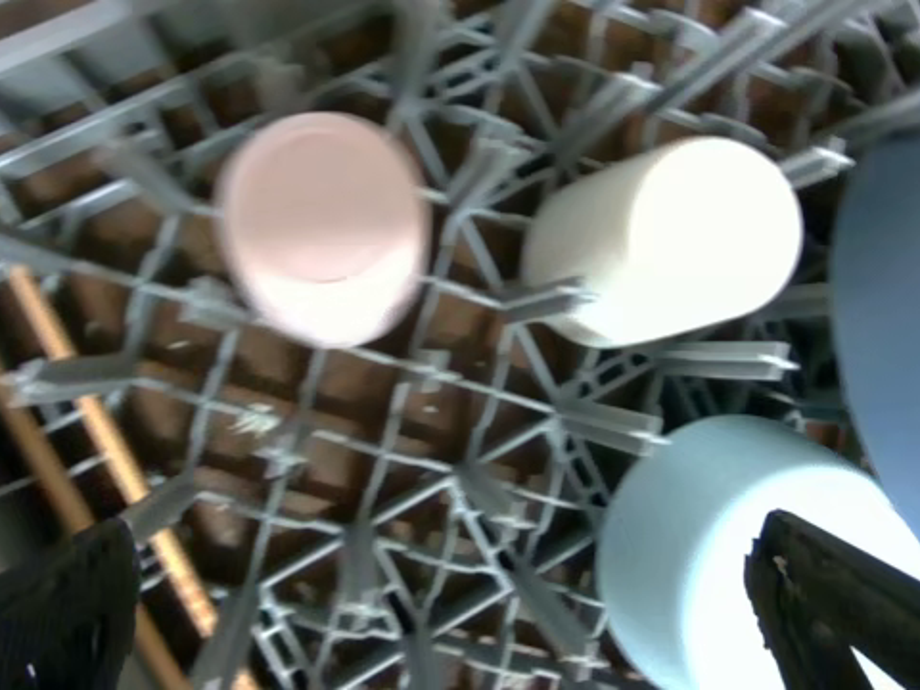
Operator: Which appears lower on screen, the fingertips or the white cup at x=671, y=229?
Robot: The fingertips.
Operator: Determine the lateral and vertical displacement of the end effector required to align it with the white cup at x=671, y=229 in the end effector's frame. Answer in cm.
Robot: Right 7.1 centimetres, up 2.5 centimetres.
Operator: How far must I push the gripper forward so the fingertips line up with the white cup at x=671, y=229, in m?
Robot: Around 0.111 metres.
